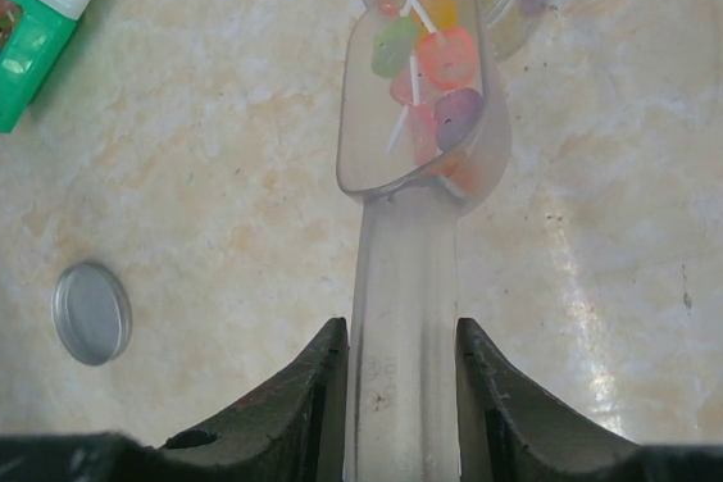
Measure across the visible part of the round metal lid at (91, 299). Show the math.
Physical span ≈ 8.8 cm
Edges: (91, 262), (91, 364)
Span in pixels = 364 - 262 = 102 px
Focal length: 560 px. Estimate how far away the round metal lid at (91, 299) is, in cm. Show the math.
Distance from the camera = focal length * physical span / span in pixels = 560 * 8.8 / 102 = 48.3 cm
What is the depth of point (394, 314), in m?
0.14
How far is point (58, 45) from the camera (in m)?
0.41
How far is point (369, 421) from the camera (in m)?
0.13
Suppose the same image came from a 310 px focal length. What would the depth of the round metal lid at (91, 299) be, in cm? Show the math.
Distance from the camera = focal length * physical span / span in pixels = 310 * 8.8 / 102 = 26.7 cm
